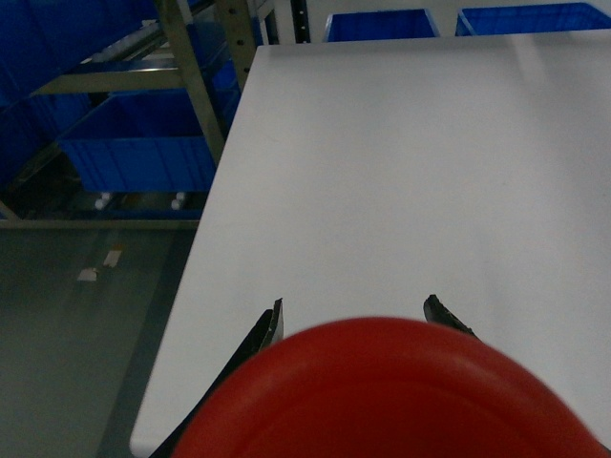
Looking through the camera, the point at (325, 274) is about 30.4 cm away.
In this photo, of the red mushroom-capped push-button near (391, 395) and the point at (490, 124), the more distant one is the point at (490, 124).
The point at (321, 96) appears at a camera distance of 45.4 cm.
From where the picture was taken, the point at (314, 353) is about 7.4 cm away.
The depth gap between the point at (261, 331) and the farther point at (524, 342) is 17.1 cm.
In camera coordinates, the point at (251, 365) has a depth of 7.3 cm.
